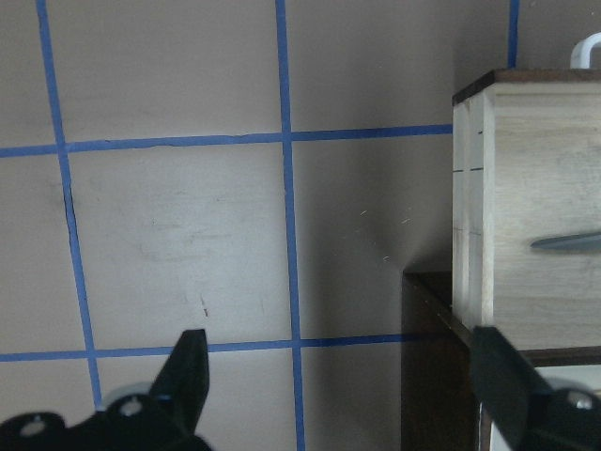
(1) camera to the spot at (376,326) distance pls
Solution: 19.5 inches
(2) How far back from the lens is the spot at (351,44)?
Solution: 17.9 inches
(3) In the actual world, the spot at (351,44) is how far from the spot at (223,200)?
Solution: 8.4 inches
(4) How far do you reckon the spot at (38,25) is from the spot at (77,222)?
Solution: 8.1 inches
(5) How far away does the spot at (94,247) sit from the point where this was shot?
Solution: 18.7 inches
(6) How far is the spot at (77,222) from where the picture was taken?
Solution: 18.6 inches
(7) distance from the spot at (94,247) to the spot at (376,326)?
Solution: 12.8 inches
(8) camera to the spot at (172,135) distance pls
Solution: 18.2 inches
